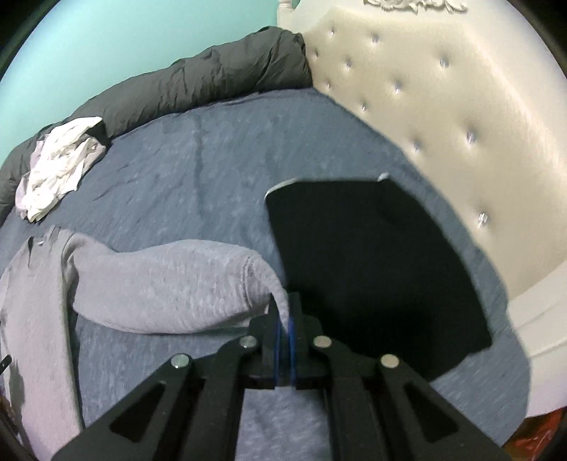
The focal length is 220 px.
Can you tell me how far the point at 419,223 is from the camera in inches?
10.59

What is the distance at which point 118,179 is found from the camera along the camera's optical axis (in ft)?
1.492

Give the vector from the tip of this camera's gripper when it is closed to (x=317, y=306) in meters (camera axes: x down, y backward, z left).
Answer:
(0.031, -0.095, -0.036)

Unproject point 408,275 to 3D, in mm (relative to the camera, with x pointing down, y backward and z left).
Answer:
(39, -229, -150)

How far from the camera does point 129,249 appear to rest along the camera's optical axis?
1.102ft

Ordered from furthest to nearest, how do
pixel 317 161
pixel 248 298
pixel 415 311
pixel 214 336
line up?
pixel 317 161
pixel 214 336
pixel 415 311
pixel 248 298

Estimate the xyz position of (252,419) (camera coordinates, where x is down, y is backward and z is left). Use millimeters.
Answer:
(200, -186, 35)

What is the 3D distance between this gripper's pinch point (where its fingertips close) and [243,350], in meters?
0.052

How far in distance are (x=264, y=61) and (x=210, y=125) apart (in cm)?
28.3

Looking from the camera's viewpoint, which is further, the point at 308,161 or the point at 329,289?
the point at 308,161

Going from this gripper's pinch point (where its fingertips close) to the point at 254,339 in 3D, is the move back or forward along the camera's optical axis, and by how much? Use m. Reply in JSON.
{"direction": "back", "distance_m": 0.042}

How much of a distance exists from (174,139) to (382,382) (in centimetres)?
68.6

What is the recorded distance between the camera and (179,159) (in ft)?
1.564

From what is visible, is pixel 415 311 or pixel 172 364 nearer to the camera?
pixel 172 364

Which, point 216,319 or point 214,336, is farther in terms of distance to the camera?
point 214,336

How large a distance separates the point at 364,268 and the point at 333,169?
23.3 centimetres

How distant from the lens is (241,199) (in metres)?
0.377

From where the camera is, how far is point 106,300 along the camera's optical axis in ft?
0.754

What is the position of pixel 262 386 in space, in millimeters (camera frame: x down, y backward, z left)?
(56, -72, 8)

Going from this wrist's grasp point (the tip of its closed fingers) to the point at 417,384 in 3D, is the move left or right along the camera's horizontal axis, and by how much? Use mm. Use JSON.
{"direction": "right", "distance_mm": 47}

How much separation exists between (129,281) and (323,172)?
366 millimetres

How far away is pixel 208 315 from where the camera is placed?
0.571 feet

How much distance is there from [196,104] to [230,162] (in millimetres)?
405

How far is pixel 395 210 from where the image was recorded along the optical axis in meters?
0.284

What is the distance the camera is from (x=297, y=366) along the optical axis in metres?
0.076

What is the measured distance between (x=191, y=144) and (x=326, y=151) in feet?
1.157

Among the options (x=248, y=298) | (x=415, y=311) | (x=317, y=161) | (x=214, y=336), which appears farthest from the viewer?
(x=317, y=161)
